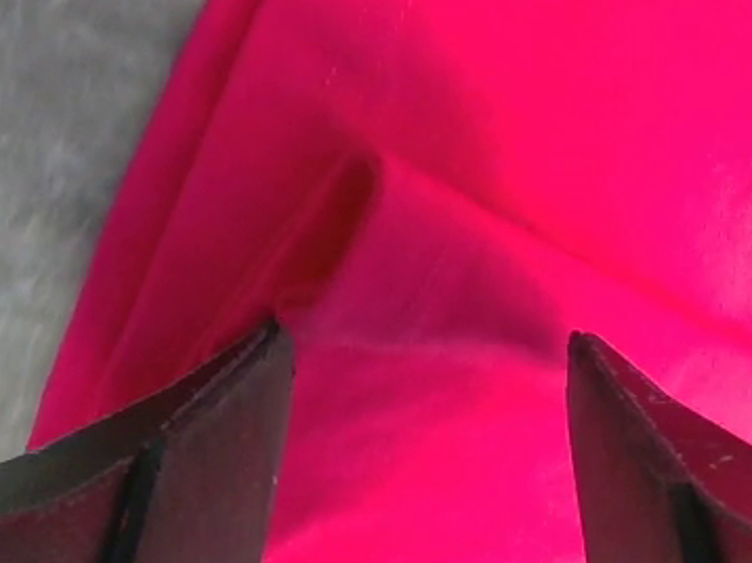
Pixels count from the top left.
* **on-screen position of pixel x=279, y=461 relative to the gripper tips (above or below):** below
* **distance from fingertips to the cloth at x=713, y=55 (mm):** 77
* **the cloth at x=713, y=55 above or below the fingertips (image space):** above
